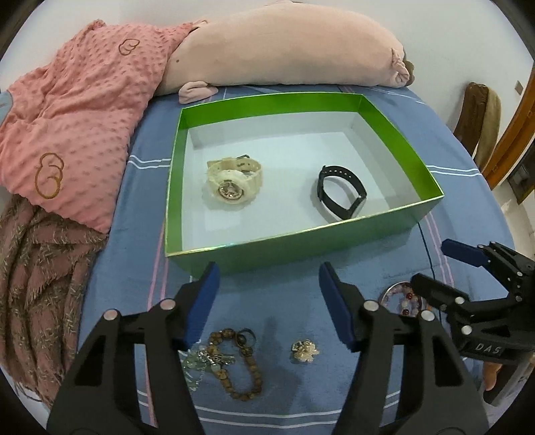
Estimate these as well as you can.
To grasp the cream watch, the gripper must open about 60 mm.
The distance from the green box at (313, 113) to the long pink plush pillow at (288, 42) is 201 mm.
